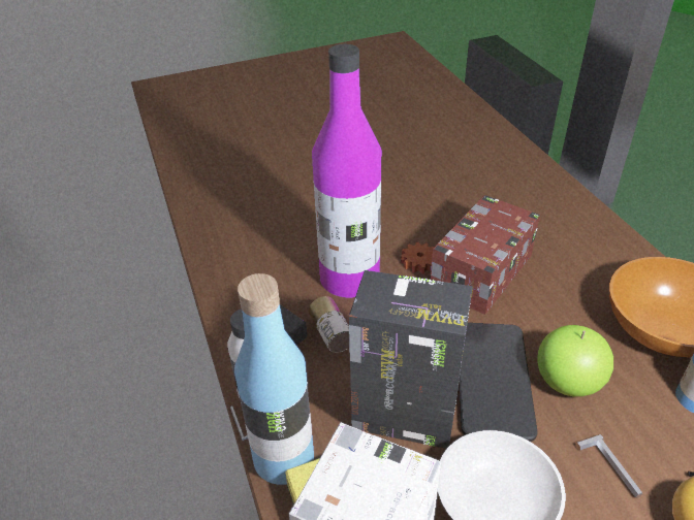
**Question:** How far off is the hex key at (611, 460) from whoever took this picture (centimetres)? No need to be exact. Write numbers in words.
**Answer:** sixty-three centimetres

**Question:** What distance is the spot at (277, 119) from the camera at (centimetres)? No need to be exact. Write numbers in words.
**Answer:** one hundred fifteen centimetres

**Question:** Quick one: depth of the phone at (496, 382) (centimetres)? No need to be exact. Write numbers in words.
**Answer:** seventy centimetres

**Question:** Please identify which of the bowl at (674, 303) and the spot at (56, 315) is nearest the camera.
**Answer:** the bowl at (674, 303)

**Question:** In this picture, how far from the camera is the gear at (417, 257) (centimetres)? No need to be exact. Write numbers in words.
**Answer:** eighty-five centimetres

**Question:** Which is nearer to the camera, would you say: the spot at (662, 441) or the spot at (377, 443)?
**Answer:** the spot at (377, 443)

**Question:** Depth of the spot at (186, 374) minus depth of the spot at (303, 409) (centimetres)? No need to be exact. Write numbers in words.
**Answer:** one hundred twenty-five centimetres

